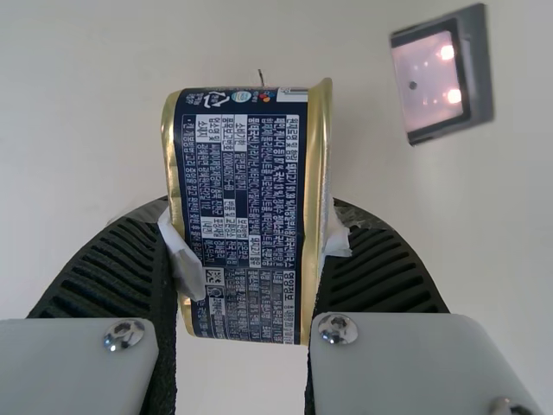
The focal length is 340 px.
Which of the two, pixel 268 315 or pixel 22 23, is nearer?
pixel 268 315

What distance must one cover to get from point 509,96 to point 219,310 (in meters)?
0.194

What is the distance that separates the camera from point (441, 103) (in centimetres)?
18.5

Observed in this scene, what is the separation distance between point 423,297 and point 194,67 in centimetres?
14.7

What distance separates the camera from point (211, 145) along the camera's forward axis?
0.302 ft

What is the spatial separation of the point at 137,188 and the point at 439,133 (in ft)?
0.560

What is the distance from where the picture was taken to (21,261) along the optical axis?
0.191 meters

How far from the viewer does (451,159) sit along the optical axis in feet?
0.645

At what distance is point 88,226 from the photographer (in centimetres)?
18.8

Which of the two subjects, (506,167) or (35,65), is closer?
(35,65)

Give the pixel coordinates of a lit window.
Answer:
(429,79)

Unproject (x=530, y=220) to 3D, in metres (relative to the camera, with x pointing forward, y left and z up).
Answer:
(0.215, -0.162, -0.008)

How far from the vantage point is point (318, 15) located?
165mm

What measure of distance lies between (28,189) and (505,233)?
0.283 m

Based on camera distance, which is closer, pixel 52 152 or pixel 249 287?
pixel 249 287

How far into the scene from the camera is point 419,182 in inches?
7.84

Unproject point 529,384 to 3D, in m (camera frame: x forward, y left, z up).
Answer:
(0.260, -0.195, -0.137)

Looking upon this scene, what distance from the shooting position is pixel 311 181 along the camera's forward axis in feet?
0.304

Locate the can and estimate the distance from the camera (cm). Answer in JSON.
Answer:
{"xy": [242, 285], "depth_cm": 10.4}
